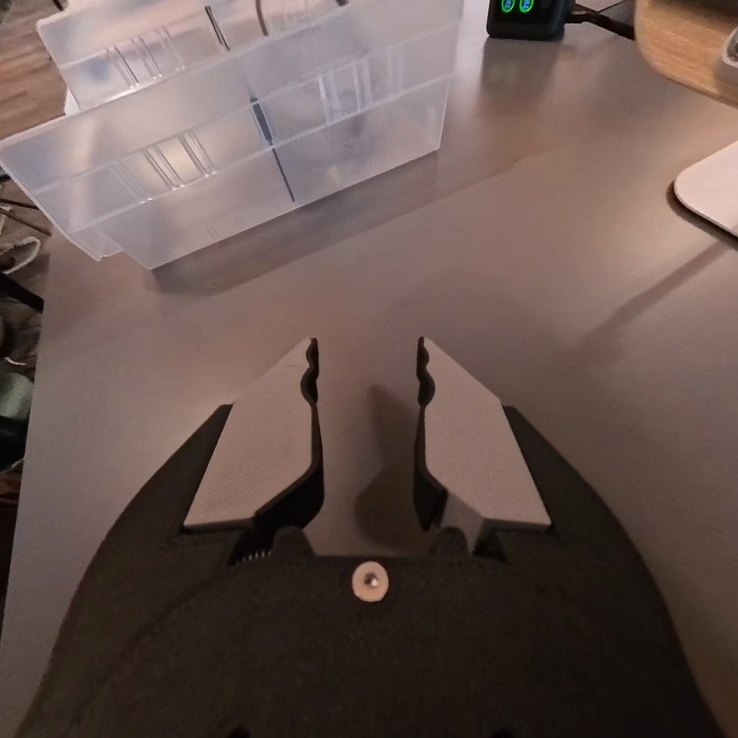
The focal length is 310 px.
is the point at (x=260, y=58) further away than 10 centimetres from cam
Answer:
Yes.
Estimate depth: the point at (x=516, y=523). Roughly is fine. Don't use digits.
Answer:
Six centimetres.
What is the true 3D distance from the point at (x=35, y=599) to the point at (x=260, y=58)? Roughly is fine. Don't use digits.
Answer:
Thirty-one centimetres.
Which sits further from the lens, the point at (x=398, y=176) or the point at (x=392, y=523)?
Answer:
The point at (x=398, y=176).
Camera-to-point at (x=710, y=2) range? Roughly is fine. Don't use digits.
Answer:
Thirteen centimetres.
Of the point at (x=42, y=348) and the point at (x=35, y=599), which one is farther from the camera?
Answer:
The point at (x=42, y=348).
